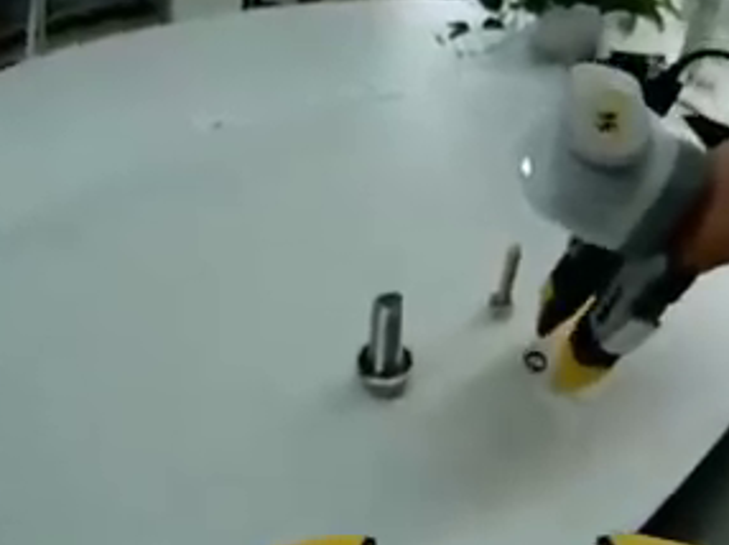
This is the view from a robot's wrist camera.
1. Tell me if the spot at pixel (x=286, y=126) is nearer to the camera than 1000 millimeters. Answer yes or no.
Yes.
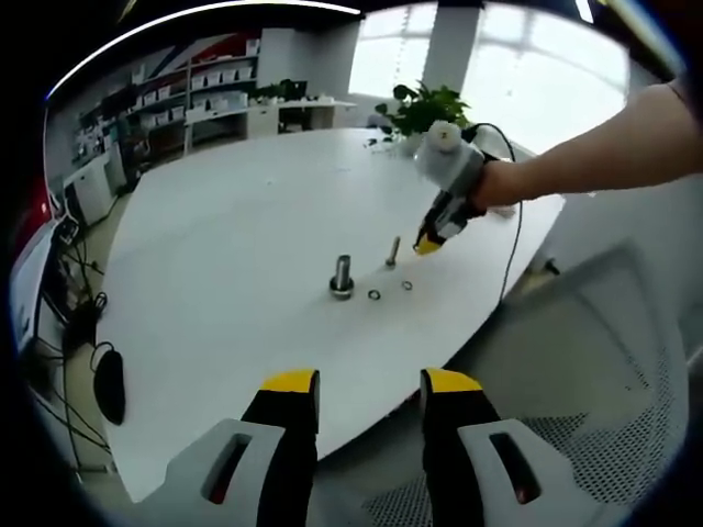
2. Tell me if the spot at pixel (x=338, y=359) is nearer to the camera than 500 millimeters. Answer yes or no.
Yes.
